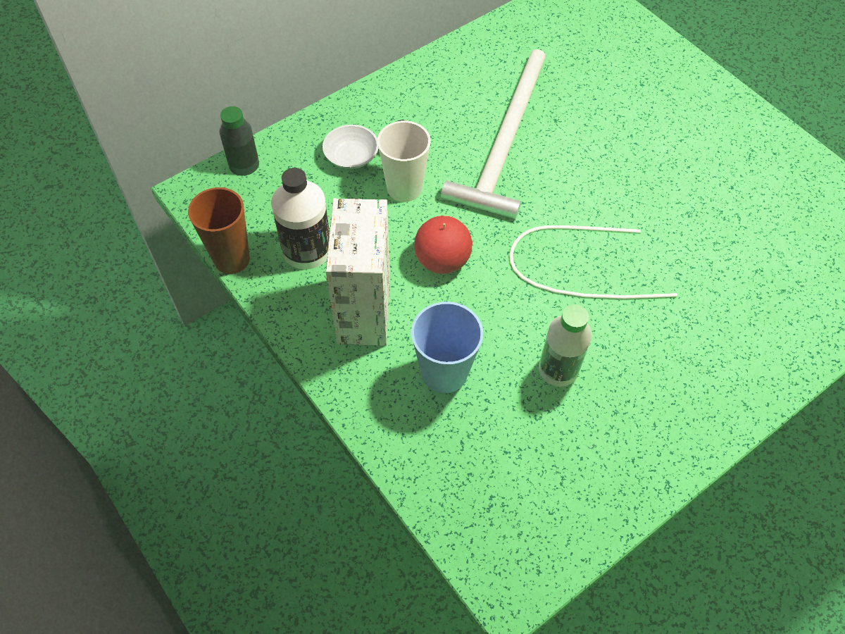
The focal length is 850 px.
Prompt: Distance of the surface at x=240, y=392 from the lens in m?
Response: Approximately 1.75m.

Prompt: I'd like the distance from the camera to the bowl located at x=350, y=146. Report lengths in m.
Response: About 1.26m from the camera.

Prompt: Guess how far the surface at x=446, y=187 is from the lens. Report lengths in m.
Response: I'd estimate 1.20m.

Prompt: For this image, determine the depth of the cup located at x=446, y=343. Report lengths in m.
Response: I'd say 1.07m.

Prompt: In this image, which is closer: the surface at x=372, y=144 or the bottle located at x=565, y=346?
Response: Should be the bottle located at x=565, y=346.

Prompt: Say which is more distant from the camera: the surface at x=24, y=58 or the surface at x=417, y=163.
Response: The surface at x=24, y=58 is further.

